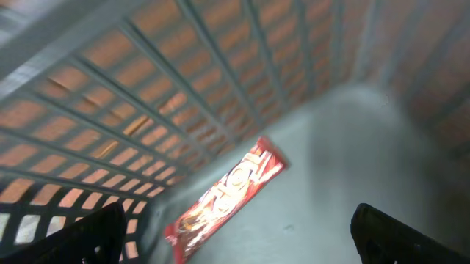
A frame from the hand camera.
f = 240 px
1. How far must you still advance to be level with the long red bar wrapper at (232,191)? A rough figure will do. Don't use digits.
seventeen centimetres
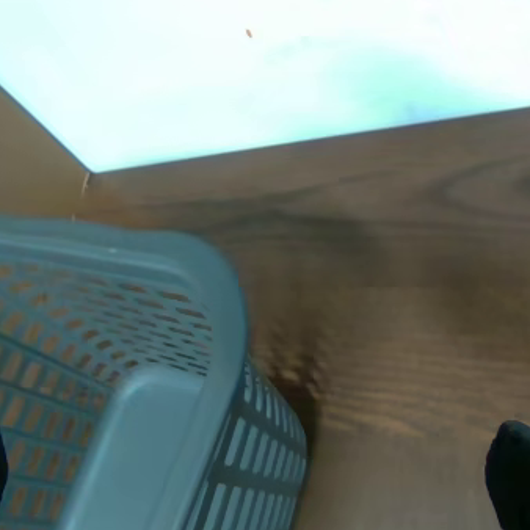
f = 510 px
2. How far must you still advance to be level with the grey basket at (58,328)? A rough figure will do. Don't use digits.
thirty-three centimetres
